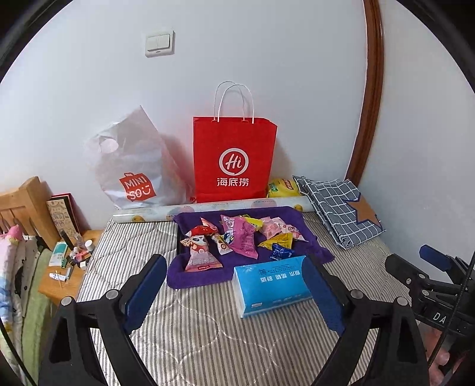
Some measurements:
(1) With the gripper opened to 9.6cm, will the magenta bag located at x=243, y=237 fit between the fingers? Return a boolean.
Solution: true
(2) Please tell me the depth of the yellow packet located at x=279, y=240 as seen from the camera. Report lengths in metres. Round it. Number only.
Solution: 0.40
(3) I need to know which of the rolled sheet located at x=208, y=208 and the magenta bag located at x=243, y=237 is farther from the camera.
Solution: rolled sheet
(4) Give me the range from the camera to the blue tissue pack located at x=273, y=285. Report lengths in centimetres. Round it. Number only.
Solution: 29
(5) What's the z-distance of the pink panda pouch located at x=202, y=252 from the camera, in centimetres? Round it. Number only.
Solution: 36
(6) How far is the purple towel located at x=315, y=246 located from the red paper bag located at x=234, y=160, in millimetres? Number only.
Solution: 317
